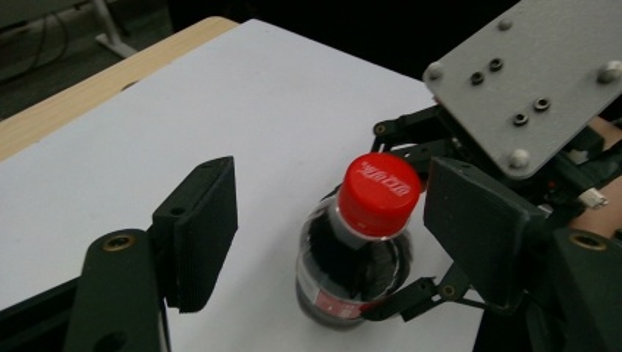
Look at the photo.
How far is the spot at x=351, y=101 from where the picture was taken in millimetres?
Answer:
450 mm
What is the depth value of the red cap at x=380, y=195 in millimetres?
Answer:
133 mm
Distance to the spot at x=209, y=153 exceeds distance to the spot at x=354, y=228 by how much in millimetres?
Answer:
223 mm
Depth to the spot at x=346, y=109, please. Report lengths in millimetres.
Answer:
439 mm
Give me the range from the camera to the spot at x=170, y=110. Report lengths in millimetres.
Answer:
410 mm
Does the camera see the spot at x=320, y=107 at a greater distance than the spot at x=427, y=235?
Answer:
yes
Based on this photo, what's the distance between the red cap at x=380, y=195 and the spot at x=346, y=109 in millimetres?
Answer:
322 mm
